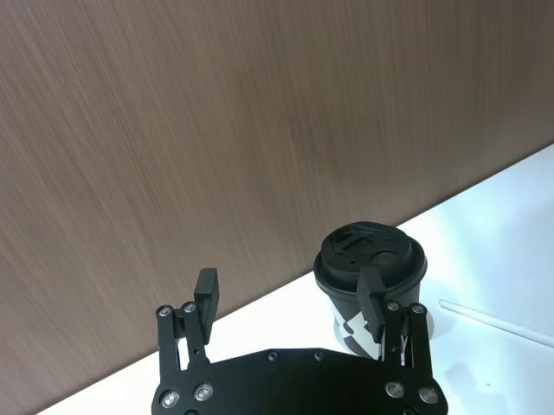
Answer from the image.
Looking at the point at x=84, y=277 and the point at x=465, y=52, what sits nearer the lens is the point at x=84, y=277.
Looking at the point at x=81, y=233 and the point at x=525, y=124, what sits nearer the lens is the point at x=81, y=233.
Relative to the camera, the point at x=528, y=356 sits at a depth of 11 inches.
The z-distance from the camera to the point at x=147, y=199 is 13 inches.
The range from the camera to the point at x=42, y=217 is 12 inches.
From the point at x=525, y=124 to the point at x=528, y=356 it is 17 inches.
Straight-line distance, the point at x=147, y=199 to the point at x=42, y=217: 4 inches.
